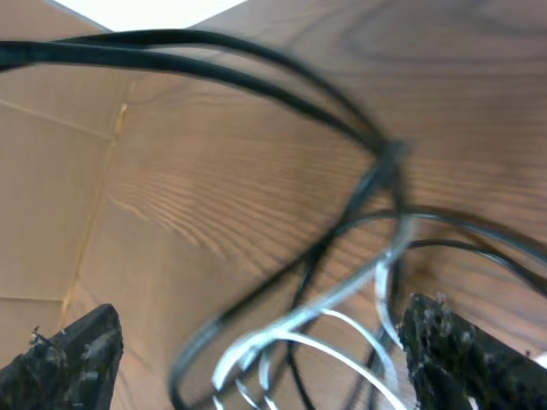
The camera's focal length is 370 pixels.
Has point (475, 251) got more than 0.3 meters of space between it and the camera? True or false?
false

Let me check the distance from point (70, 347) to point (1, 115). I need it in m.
0.788 meters

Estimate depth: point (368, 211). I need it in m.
0.304 meters

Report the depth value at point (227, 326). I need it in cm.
39.7 centimeters

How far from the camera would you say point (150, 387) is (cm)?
47.9 centimeters

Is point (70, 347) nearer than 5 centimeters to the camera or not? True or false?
false

